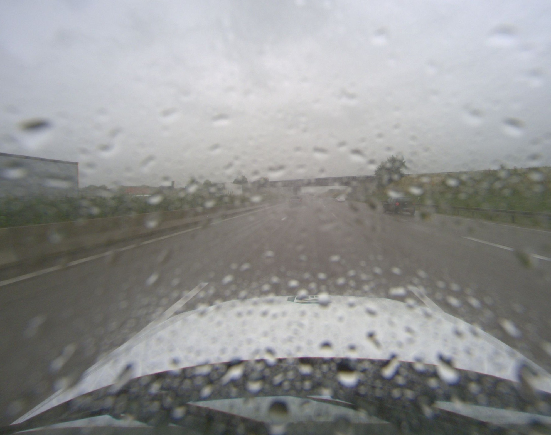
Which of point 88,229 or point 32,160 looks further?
point 32,160

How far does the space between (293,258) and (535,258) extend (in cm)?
577

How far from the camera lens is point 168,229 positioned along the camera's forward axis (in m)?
13.1

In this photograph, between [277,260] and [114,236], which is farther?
[114,236]

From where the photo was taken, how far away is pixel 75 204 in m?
9.44

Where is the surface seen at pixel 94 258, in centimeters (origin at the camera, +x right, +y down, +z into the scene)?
(-451, 99, 753)

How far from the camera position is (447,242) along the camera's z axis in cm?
796

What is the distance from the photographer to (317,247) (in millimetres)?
7836

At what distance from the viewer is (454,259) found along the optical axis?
19.5ft

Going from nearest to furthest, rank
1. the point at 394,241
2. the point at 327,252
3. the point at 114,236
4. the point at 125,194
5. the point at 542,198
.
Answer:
the point at 327,252, the point at 394,241, the point at 114,236, the point at 125,194, the point at 542,198

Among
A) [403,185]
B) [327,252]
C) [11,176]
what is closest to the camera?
[327,252]

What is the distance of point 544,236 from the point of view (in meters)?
8.85

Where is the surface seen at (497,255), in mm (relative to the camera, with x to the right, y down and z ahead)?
(5457, 938, 6128)

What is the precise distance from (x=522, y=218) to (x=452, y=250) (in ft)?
47.9

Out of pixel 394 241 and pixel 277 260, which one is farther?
pixel 394 241

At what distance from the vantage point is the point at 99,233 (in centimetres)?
939

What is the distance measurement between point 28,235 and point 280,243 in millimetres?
6286

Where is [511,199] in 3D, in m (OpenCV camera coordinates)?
(18.43, -1.35, 19.00)

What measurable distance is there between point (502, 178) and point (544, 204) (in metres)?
8.30

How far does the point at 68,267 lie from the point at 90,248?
244 centimetres

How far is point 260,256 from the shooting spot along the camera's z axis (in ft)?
23.2

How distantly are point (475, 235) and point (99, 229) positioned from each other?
12.9 metres

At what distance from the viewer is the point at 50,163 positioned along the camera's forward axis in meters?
21.1
